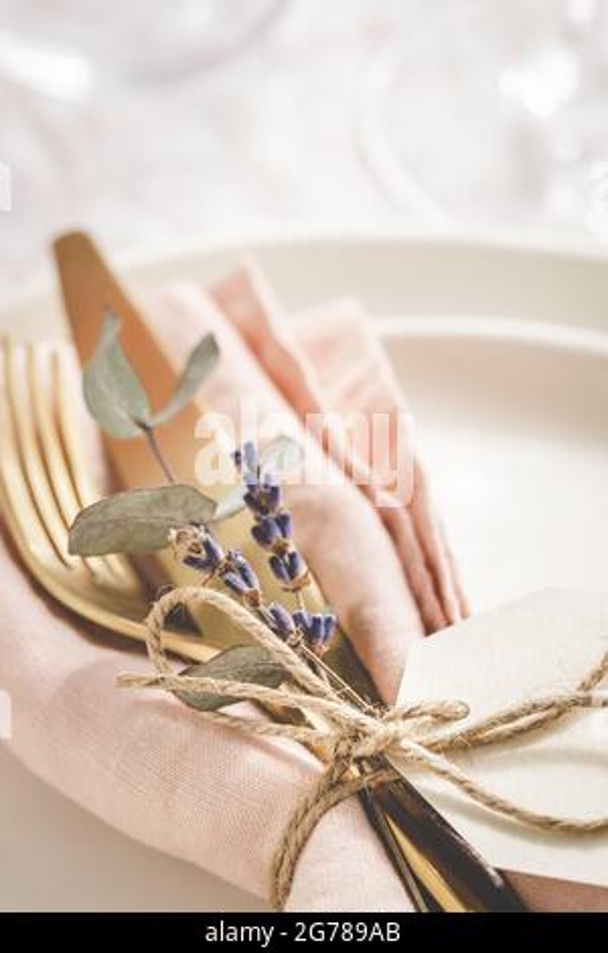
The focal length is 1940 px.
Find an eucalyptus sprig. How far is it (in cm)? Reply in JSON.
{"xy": [175, 499], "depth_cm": 38.4}
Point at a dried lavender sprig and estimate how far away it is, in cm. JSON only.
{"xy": [280, 544], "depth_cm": 37.9}
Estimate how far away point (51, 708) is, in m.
0.386
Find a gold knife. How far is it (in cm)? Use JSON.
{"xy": [175, 438], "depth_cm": 43.5}
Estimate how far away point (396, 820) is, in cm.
35.7
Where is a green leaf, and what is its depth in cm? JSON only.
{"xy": [136, 520], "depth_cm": 38.1}
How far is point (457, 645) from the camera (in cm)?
37.1
